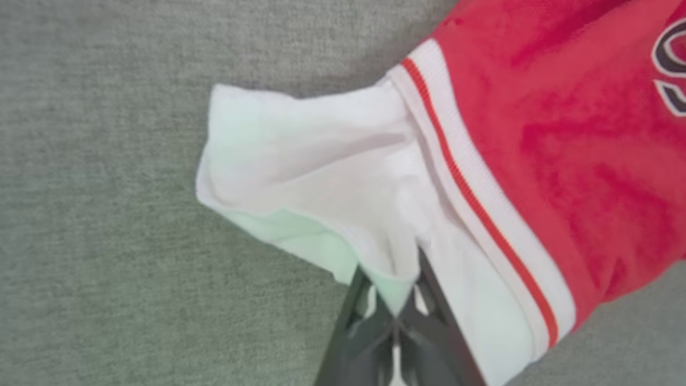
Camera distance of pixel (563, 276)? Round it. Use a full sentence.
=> The z-distance from the camera to pixel (563, 276) is 5 in.
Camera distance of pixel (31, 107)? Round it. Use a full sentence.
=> The z-distance from the camera to pixel (31, 107) is 5 in.
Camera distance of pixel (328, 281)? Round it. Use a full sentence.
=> The z-distance from the camera to pixel (328, 281) is 5 in.
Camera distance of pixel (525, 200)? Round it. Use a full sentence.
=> The z-distance from the camera to pixel (525, 200) is 6 in.
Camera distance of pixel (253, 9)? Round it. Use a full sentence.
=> The z-distance from the camera to pixel (253, 9) is 5 in.
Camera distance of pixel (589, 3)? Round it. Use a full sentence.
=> The z-distance from the camera to pixel (589, 3) is 6 in.
